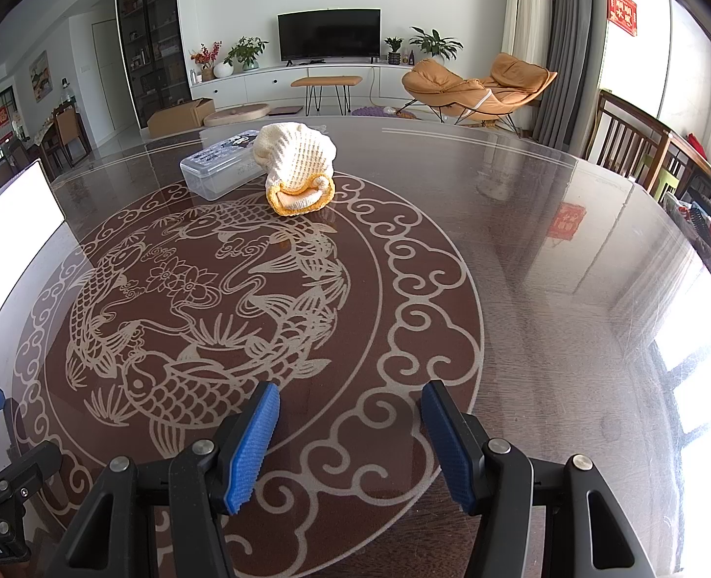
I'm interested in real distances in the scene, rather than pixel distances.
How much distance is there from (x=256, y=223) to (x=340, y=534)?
19.8 cm

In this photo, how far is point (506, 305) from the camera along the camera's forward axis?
0.160 meters

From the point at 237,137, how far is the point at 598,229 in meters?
0.378

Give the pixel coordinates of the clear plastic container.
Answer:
(216, 170)

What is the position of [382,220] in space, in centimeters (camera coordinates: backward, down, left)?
(-21.1, -4.9, -1.9)

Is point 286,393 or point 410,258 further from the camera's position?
point 410,258

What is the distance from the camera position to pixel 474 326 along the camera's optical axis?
150 millimetres

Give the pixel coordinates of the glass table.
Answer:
(538,291)

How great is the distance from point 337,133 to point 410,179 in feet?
0.490

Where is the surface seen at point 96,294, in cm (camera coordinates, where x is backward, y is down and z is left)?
(-16.5, 0.0, 19.5)

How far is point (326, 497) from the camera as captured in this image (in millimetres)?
94

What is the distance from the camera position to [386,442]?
0.361ft

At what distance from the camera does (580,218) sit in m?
0.236

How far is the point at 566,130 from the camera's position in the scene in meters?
1.640

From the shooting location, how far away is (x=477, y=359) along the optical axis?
13.6 centimetres

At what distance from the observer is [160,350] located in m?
0.136

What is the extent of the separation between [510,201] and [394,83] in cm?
255.2

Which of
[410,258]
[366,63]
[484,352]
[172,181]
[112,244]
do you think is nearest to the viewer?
[484,352]

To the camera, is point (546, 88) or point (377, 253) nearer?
point (377, 253)
